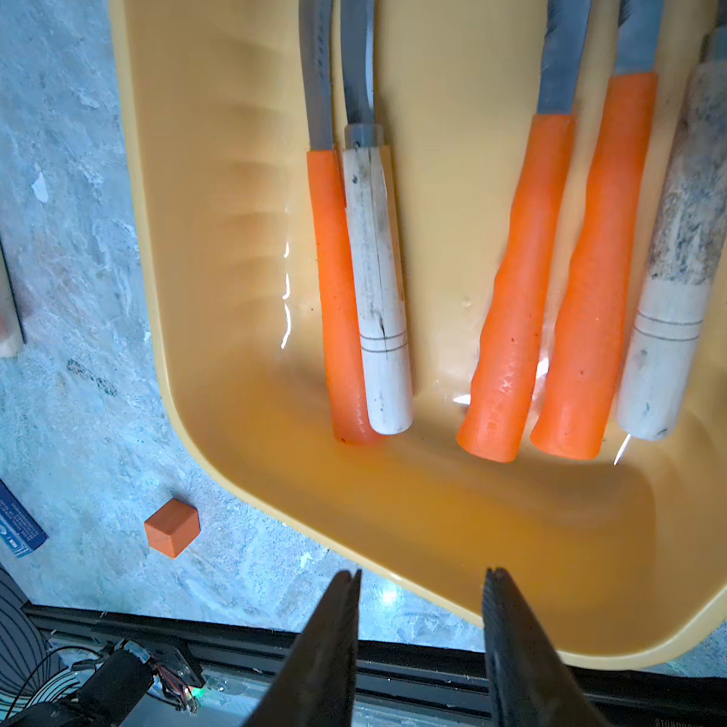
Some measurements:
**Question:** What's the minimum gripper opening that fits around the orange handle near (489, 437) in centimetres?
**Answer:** 2.2

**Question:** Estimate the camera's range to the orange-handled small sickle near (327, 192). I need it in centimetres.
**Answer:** 18.4

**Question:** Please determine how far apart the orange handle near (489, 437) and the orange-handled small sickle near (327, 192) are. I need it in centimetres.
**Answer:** 13.0

